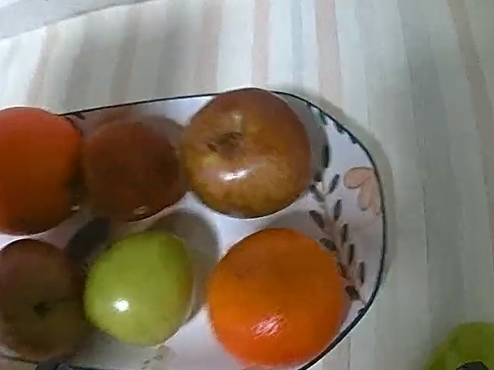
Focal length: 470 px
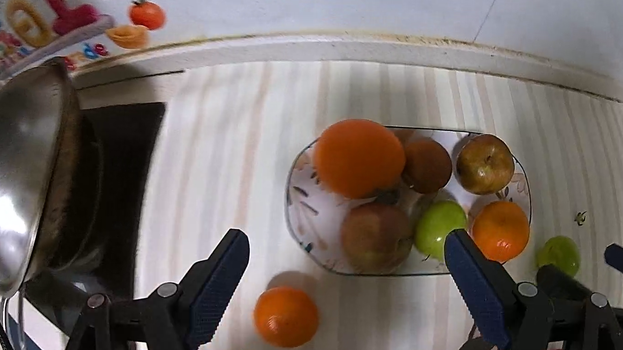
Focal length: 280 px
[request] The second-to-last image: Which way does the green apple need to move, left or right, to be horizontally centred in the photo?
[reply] Right.
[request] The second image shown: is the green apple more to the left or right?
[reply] Right.
